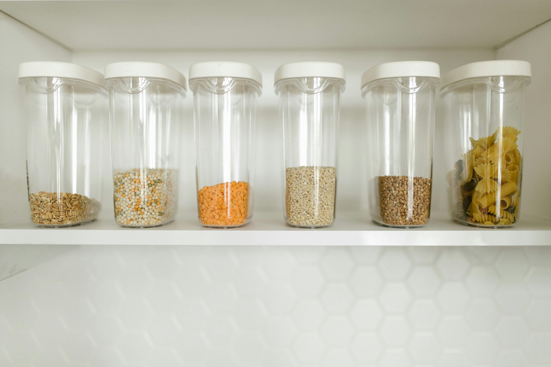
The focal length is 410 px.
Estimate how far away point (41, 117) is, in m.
0.60
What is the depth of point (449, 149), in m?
0.63
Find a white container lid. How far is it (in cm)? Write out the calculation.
Location: (487, 71)
Edge pixels: (442, 76), (529, 65)
Size in the image = sqrt((529 - 442)^2 + (76 - 65)^2) = 88 px
True size ≈ 12.0 cm
Distance from the camera = focal length * true size / size in the image = 410 * 12.0 / 88 = 55.9 cm
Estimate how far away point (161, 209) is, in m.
0.59
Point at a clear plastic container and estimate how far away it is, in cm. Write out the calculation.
Location: (486, 141)
Edge pixels: (482, 226), (487, 61)
Size in the image = sqrt((487 - 482)^2 + (226 - 61)^2) = 165 px
True size ≈ 23.4 cm
Distance from the camera = focal length * true size / size in the image = 410 * 23.4 / 165 = 58.1 cm
